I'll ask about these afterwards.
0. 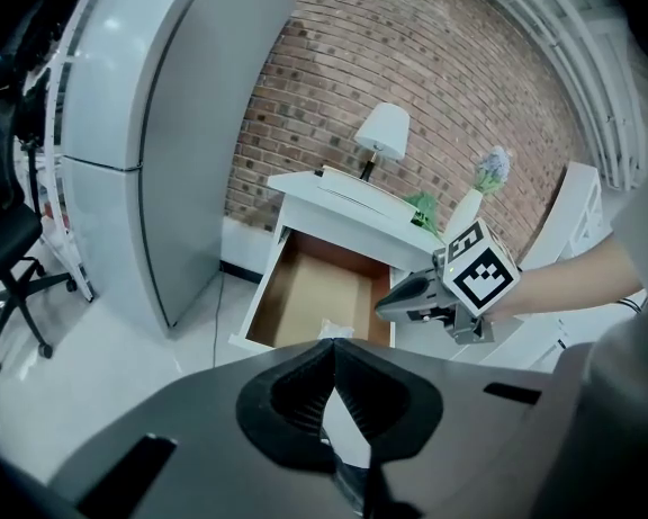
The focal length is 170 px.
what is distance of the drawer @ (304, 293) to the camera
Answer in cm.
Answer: about 43.0 cm
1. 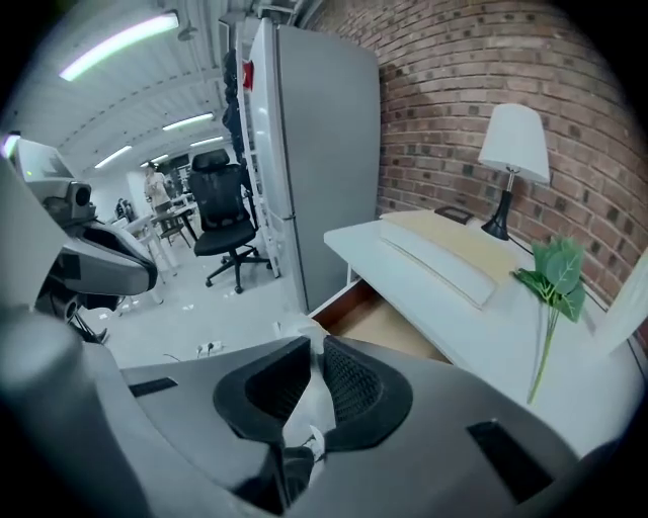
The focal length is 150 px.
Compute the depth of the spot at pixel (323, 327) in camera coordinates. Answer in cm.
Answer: about 42.8 cm
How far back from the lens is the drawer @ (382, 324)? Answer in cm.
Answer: about 38.4 cm
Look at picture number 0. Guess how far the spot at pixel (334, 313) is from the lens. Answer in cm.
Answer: about 42.7 cm
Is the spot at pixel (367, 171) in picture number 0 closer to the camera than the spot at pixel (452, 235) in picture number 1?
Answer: no
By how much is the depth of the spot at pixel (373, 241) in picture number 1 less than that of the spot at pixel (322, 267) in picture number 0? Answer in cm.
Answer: 19.9 cm
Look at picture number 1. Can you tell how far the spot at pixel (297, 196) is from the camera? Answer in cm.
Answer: about 60.5 cm
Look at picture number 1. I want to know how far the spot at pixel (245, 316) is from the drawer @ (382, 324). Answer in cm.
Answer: about 100.2 cm
